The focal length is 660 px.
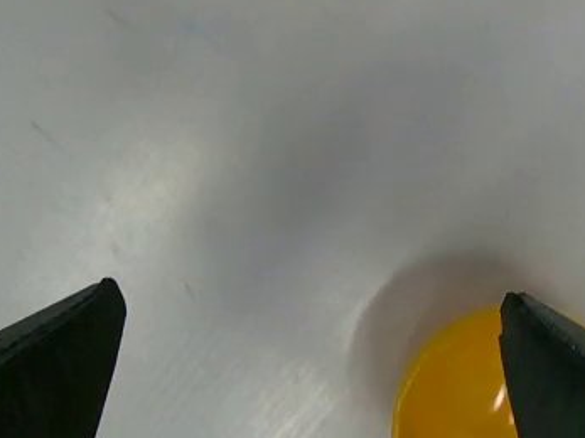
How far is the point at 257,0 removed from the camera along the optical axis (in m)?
0.32

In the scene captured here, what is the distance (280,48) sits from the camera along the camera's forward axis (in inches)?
12.74

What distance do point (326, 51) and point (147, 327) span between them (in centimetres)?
16.2

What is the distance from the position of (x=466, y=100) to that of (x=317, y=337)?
0.466ft

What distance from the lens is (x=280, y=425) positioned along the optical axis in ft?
1.10

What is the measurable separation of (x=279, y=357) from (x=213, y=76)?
5.62 inches

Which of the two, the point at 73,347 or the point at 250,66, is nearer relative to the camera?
the point at 73,347

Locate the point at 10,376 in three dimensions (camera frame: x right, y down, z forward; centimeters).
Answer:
(-4.3, 2.4, 10.3)

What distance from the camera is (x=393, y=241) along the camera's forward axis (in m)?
0.33

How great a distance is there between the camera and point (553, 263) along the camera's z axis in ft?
1.11

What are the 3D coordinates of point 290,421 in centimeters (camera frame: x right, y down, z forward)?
(-0.1, 10.4, 33.6)

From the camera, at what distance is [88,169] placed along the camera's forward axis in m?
0.32

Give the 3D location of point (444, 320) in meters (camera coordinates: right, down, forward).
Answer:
(0.079, 0.053, 0.337)

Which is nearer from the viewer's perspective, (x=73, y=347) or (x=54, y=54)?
(x=73, y=347)

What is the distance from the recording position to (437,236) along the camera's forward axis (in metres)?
0.33

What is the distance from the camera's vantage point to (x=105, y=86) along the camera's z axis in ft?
1.05

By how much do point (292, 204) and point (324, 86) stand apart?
0.06 m

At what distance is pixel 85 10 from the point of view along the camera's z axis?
0.32 metres

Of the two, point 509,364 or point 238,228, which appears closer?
point 509,364

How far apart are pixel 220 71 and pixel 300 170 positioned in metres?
0.06

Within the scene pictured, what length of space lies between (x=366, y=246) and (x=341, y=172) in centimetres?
4.0
